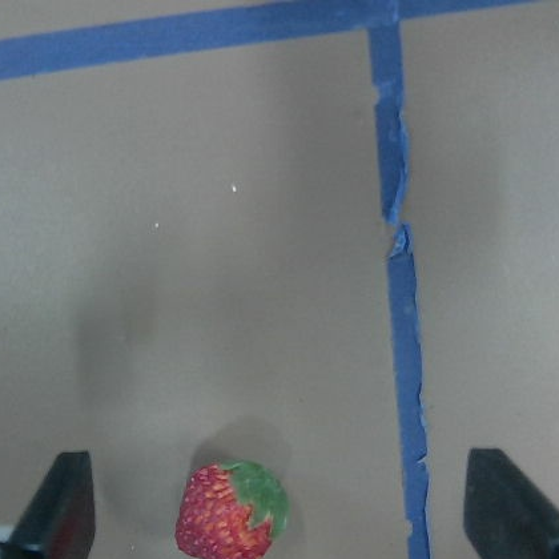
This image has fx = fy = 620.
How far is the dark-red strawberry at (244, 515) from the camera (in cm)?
18.9
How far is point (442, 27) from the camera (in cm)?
18.3
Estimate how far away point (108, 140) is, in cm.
17.6
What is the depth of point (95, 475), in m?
0.20
